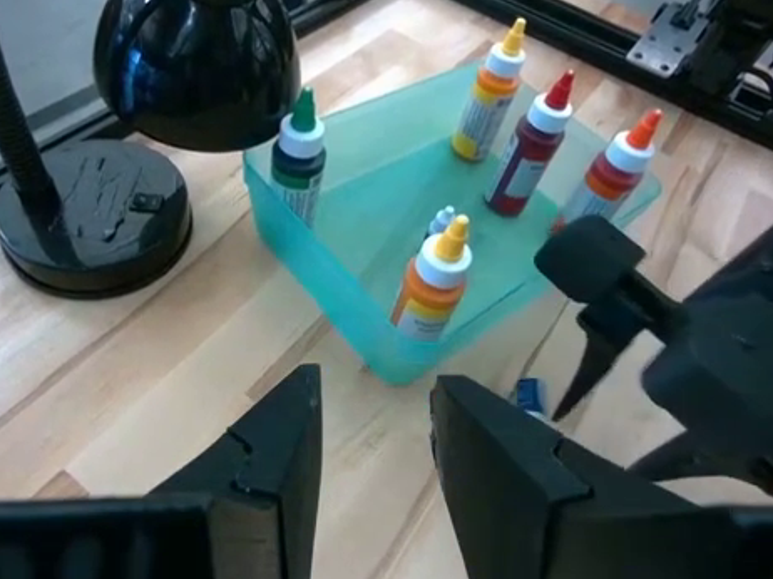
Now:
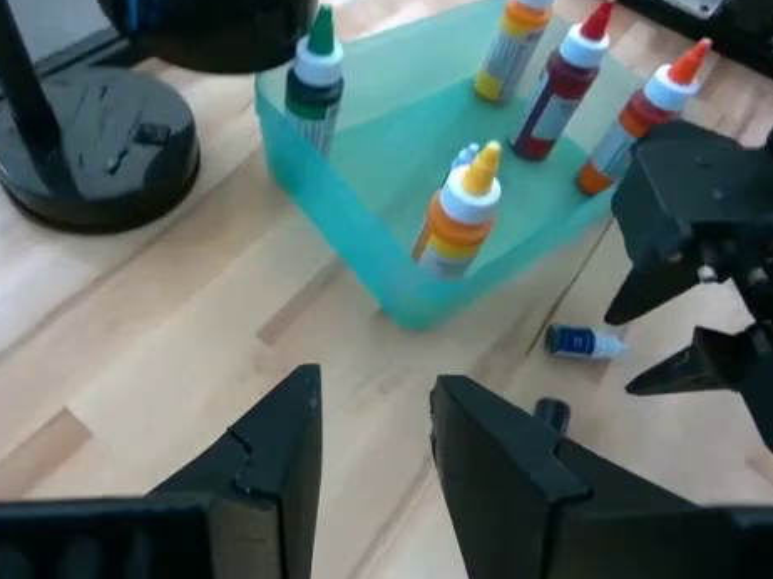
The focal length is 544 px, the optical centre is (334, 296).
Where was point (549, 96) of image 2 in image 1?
[519, 159]
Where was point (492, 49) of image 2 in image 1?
[466, 113]
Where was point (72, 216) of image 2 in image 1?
[71, 282]
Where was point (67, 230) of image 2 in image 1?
[66, 295]
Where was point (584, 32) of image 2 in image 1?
[548, 102]
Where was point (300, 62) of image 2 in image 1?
[284, 137]
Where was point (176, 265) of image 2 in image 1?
[169, 327]
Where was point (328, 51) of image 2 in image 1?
[310, 128]
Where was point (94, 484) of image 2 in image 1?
hidden
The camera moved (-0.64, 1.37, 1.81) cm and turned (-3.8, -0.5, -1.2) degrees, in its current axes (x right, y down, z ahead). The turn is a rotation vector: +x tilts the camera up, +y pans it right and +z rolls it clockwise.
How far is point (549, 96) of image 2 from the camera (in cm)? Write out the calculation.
Same point in image 1: (519, 159)
Lens distortion: small
Corrected for the turn = (519, 159) rotated by (3.8, 0.5, 1.2) degrees = (531, 124)
Shift in y = 124 - 96 = 28 px
Pixels from centre = 124 - 296 = -172 px
Depth = (focal length * move down - pixels from centre * move ahead) / shift = (544 * 1.37 - (-172) * 1.81) / 28 = (745.28 - (-311.32)) / 28 = 1056.6 / 28 = 37.7 cm
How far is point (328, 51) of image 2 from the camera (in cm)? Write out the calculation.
Same point in image 1: (310, 128)
Lens distortion: small
Corrected for the turn = (310, 128) rotated by (3.8, 0.5, 1.2) degrees = (318, 87)
Shift in y = 87 - 51 = 36 px
Pixels from centre = 87 - 296 = -209 px
Depth = (focal length * move down - pixels from centre * move ahead) / shift = (544 * 1.37 - (-209) * 1.81) / 36 = (745.28 - (-378.29)) / 36 = 1123.57 / 36 = 31.2 cm
